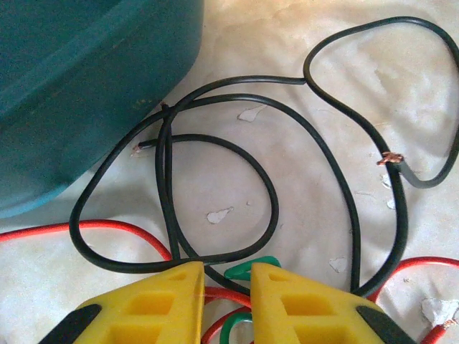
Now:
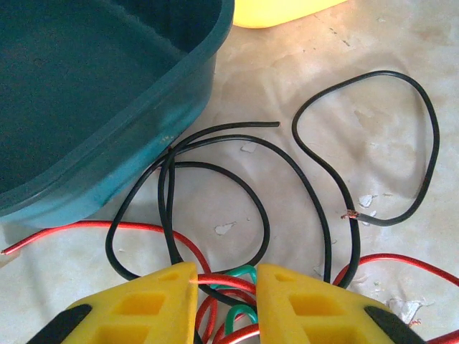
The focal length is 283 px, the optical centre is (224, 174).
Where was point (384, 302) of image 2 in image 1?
[417, 303]
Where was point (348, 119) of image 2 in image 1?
[367, 80]
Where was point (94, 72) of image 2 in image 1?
[53, 24]
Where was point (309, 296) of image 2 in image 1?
on the gripper
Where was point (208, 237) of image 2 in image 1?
[198, 227]
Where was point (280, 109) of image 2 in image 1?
[285, 69]
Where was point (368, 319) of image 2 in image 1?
on the gripper
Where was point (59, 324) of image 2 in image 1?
on the gripper
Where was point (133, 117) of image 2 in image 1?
[77, 57]
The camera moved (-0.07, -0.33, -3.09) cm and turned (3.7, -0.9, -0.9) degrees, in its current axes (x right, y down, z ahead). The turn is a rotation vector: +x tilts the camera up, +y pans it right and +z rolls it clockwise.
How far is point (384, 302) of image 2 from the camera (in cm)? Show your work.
Same point in image 1: (417, 303)
Lens distortion: small
With the camera's turn undone = (417, 303) rotated by (-3.7, 0.9, 0.9) degrees = (428, 331)
Shift in x = 428 − 384 = 44 px
Pixels from centre = 428 − 224 = 204 px
Depth = (focal length × move right − pixels from centre × move ahead) ÷ shift = (283 × (-0.07) − 204 × (-3.09)) ÷ 44 = (-19.81 − (-630.36)) ÷ 44 = 610.55 ÷ 44 = 13.9 cm
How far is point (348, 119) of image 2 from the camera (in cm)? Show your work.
Same point in image 1: (367, 80)
Lens distortion: small
With the camera's turn undone = (367, 80) rotated by (-3.7, 0.9, 0.9) degrees = (371, 101)
Shift in x = 371 − 348 = 23 px
Pixels from centre = 371 − 224 = 147 px
Depth = (focal length × move right − pixels from centre × move ahead) ÷ shift = (283 × (-0.07) − 147 × (-3.09)) ÷ 23 = (-19.81 − (-454.23)) ÷ 23 = 434.42 ÷ 23 = 18.9 cm
